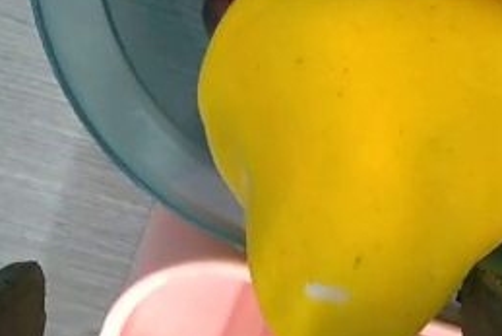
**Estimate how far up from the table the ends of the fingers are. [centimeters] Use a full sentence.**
To bring its tips level with the table, the hand must descend 11.7 centimeters.

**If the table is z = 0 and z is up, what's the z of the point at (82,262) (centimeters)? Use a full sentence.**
The point at (82,262) is 0.0 centimeters above the table.

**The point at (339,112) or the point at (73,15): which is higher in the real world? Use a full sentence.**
The one that's higher is the point at (339,112).

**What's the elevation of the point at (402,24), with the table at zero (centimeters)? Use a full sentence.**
Measured up from the table, the point at (402,24) is at 11.2 centimeters.

